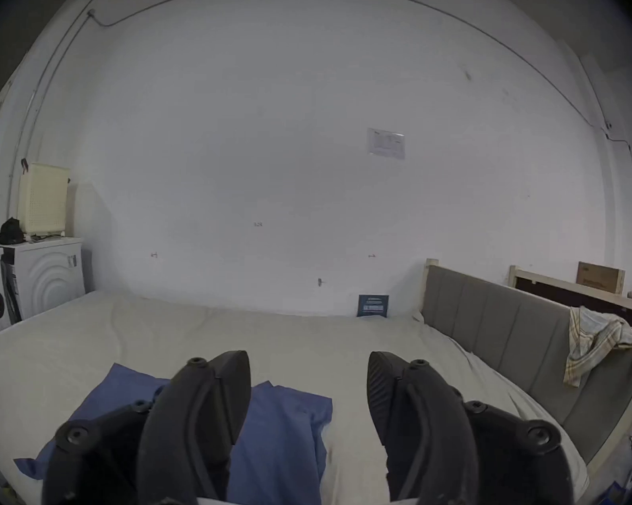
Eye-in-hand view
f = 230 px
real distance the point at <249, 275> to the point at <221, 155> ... 26.7 inches.
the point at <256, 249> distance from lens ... 45.5 inches.
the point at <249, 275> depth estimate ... 45.7 inches.
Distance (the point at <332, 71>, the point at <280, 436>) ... 65.5 inches.
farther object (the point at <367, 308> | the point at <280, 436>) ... The point at <367, 308>.
